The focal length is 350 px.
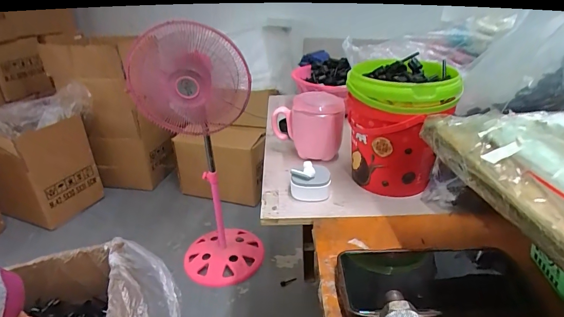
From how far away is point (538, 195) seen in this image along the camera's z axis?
0.219 metres

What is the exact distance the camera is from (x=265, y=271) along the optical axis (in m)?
1.310

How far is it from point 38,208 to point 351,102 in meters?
1.632

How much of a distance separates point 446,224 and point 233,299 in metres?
0.968

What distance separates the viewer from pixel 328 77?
2.258 ft

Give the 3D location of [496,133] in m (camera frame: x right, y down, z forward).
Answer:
(0.169, -0.020, 0.278)

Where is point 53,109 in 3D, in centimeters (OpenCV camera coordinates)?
(-105.8, -22.7, 164.0)

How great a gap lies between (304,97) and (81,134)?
154.4cm

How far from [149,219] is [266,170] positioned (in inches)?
54.26

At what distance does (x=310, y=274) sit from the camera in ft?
4.125

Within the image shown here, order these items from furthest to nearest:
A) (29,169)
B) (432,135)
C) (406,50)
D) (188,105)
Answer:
(29,169)
(188,105)
(406,50)
(432,135)

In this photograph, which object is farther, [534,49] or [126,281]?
[126,281]

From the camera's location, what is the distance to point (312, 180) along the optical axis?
45.6 centimetres

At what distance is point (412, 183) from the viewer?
1.502 feet

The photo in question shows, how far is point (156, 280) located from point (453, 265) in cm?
62.4

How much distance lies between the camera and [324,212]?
446 millimetres

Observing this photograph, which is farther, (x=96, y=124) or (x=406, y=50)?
(x=96, y=124)

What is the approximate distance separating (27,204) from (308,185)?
159.6cm

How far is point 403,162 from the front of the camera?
0.441 m

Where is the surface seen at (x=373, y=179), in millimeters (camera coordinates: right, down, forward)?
(120, 28, 466)

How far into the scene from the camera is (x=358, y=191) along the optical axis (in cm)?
47.9

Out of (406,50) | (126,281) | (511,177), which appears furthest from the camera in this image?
(126,281)
